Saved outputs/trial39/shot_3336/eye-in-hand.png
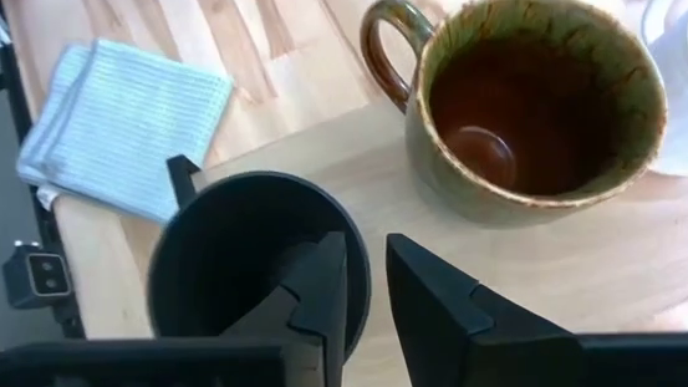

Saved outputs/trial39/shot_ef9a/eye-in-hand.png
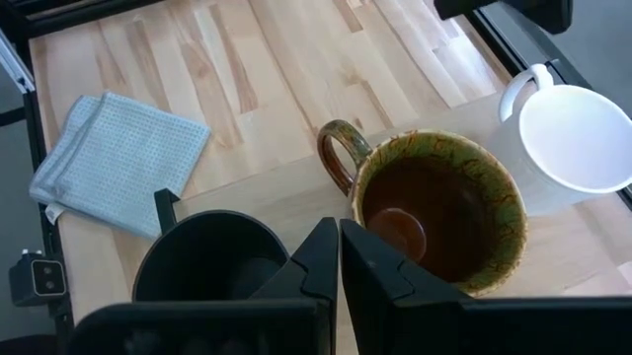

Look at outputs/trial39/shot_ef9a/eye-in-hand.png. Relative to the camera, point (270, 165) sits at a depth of 47.3 cm.
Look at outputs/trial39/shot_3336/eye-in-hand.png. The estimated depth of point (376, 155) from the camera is 28.2 cm.
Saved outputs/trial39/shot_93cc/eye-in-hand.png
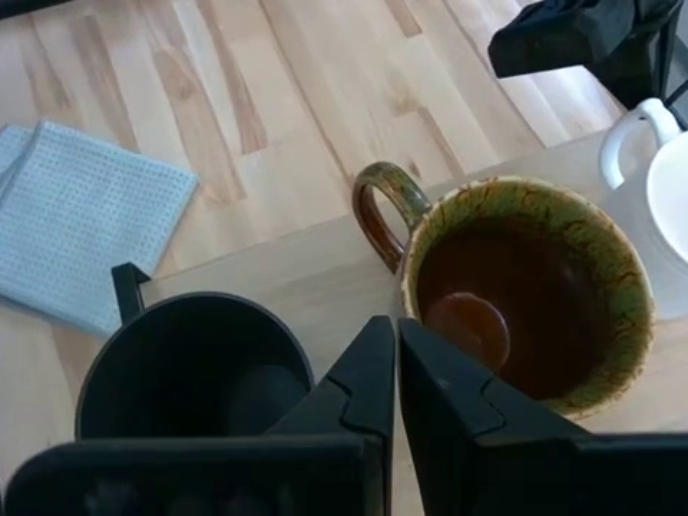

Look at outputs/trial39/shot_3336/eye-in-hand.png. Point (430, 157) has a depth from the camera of 17.7 cm.
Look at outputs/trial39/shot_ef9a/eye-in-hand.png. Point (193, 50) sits 54.2 cm from the camera.
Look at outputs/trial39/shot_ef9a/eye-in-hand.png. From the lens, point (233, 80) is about 52.3 cm away.
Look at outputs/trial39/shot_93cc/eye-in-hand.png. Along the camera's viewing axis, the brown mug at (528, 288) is 22.8 cm out.
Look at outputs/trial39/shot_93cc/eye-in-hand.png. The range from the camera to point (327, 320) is 29.3 cm.
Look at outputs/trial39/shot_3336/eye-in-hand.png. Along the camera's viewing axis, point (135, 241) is 42.4 cm out.
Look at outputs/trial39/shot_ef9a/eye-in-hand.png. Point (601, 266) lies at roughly 28.6 cm from the camera.
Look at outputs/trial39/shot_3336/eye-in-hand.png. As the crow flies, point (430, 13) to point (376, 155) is 28.0 cm.
